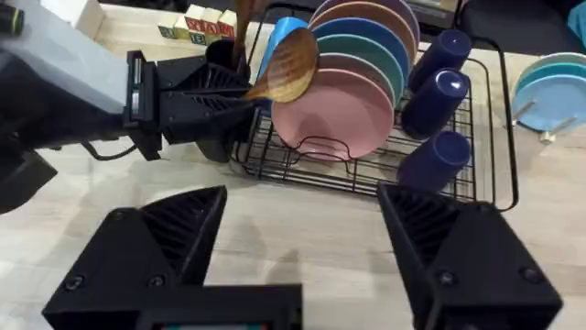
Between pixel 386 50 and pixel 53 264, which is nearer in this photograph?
pixel 386 50

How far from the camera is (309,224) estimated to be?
1.675 ft

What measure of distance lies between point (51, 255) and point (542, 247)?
72.6cm

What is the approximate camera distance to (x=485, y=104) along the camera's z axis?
616 millimetres

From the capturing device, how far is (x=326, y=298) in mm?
469

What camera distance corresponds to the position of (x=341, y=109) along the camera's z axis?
0.487 meters

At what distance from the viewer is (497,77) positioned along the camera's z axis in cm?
64.3

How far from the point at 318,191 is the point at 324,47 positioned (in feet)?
0.712

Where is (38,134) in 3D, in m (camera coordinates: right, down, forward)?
(-0.241, -0.024, 0.313)

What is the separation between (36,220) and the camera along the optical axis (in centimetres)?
49.3

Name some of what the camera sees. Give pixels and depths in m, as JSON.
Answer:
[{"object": "spoon", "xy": [285, 67], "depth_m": 0.330}, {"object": "rack", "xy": [367, 174], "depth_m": 0.548}]

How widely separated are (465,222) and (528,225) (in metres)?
0.499

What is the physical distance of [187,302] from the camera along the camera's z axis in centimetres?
9.7

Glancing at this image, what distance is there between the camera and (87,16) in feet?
1.996

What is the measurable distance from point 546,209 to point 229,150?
0.510 m

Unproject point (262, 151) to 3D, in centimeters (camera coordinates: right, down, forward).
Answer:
(-5.7, -1.4, 55.6)

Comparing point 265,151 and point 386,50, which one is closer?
point 386,50

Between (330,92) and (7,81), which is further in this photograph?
(330,92)
